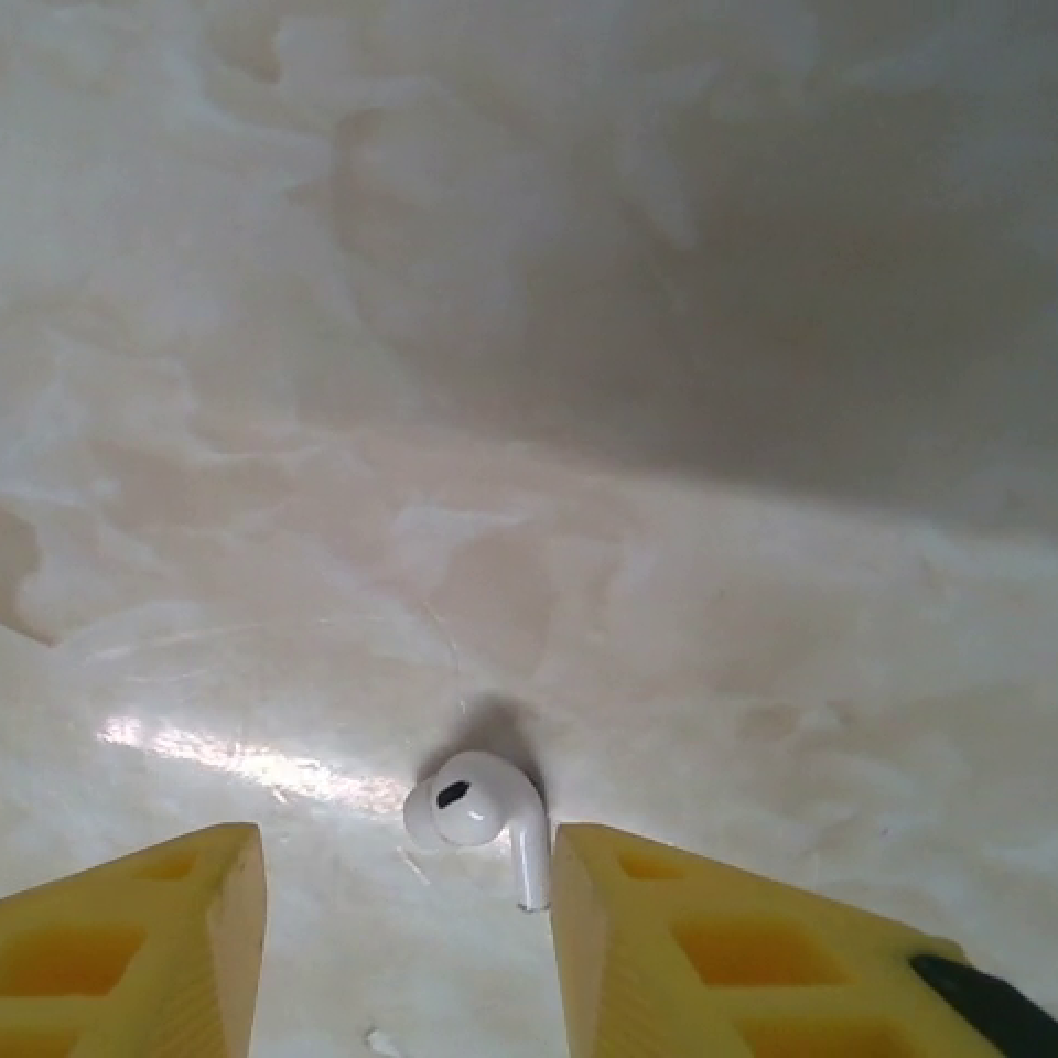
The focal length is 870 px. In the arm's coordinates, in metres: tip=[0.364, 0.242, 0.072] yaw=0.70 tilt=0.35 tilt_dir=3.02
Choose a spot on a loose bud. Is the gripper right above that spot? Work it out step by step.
Loose bud: at (477, 814)
Going straight down, the gripper lands at: (491, 672)
Gap right in the picture ≈ 0.000 m
Gap up in the picture ≈ -0.022 m
Picture right, in the arm's axes = (cos(yaw), sin(yaw)) = (cos(0.70), sin(0.70)) = (0.765, 0.644)
Picture up, in the arm's axes = (-sin(yaw), cos(yaw)) = (-0.644, 0.765)
Move = gap right * picture right + gap up * picture up = 0.000 * (0.765, 0.644) + (-0.022) * (-0.644, 0.765) = (0.014, -0.017) m
Goal = tip + move = (0.364, 0.242) + (0.014, -0.017) = (0.378, 0.225) m
Length of the move = sqrt(0.014^2 + (-0.017)^2) = 0.022 m
Lined up (within 0.02 m)? 0.022 >= 0.02, so no
